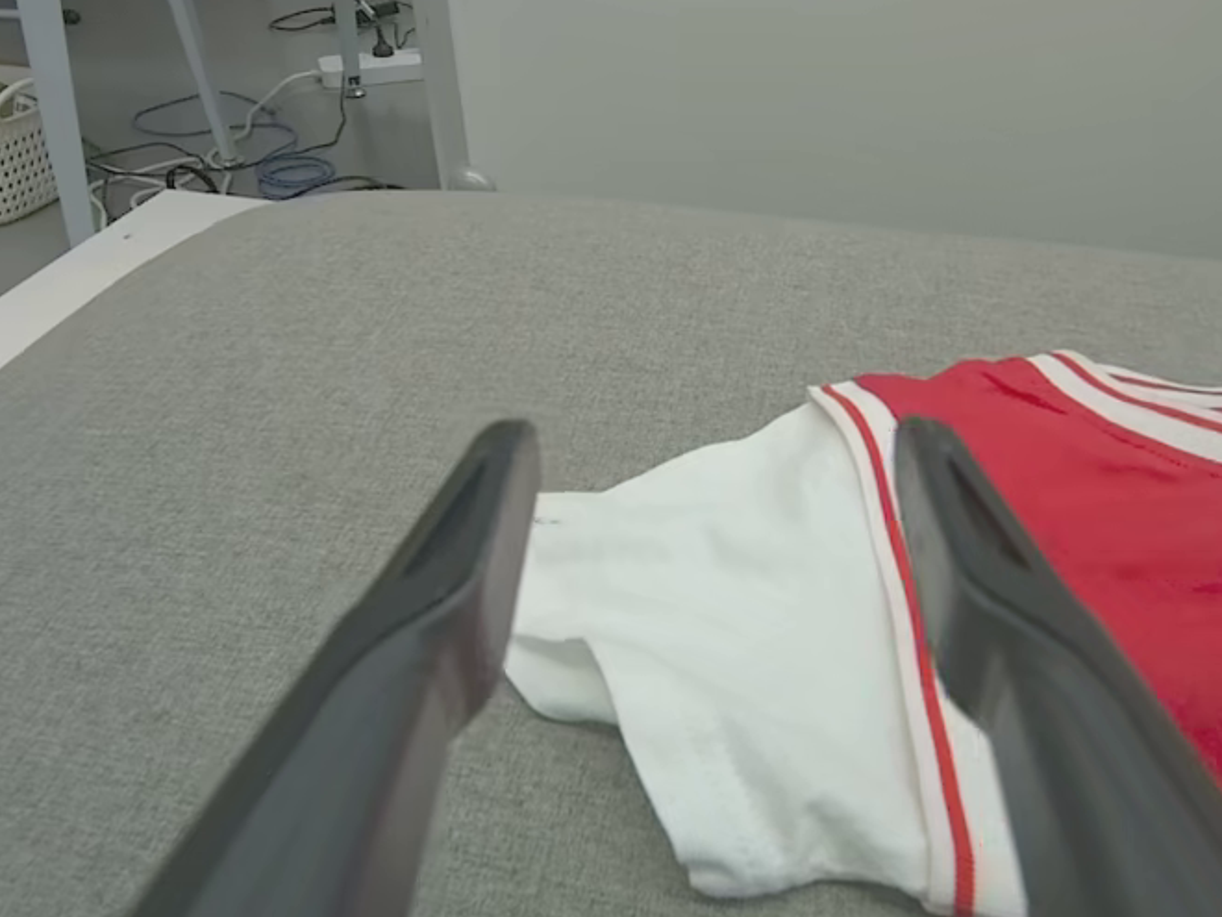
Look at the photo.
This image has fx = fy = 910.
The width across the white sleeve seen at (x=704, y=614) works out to 9 centimetres.
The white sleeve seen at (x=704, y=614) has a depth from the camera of 23 centimetres.
